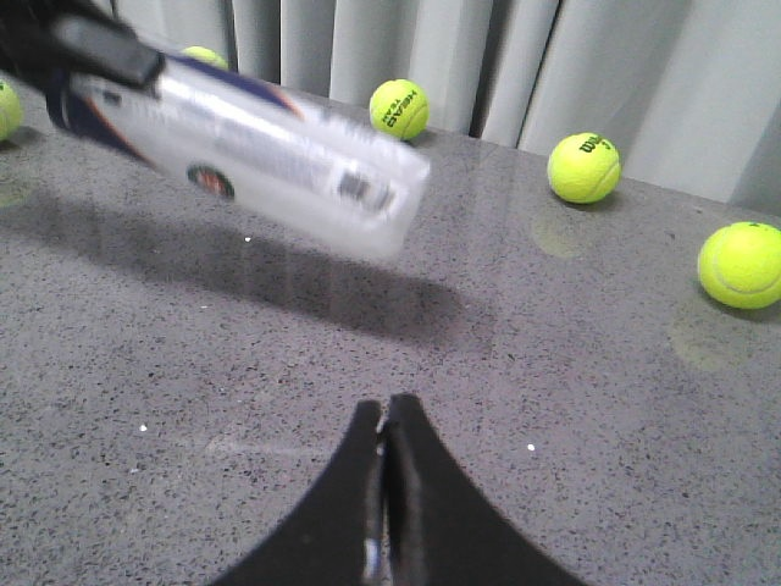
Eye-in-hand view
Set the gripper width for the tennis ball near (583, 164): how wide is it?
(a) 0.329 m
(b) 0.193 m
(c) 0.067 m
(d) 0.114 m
(c) 0.067 m
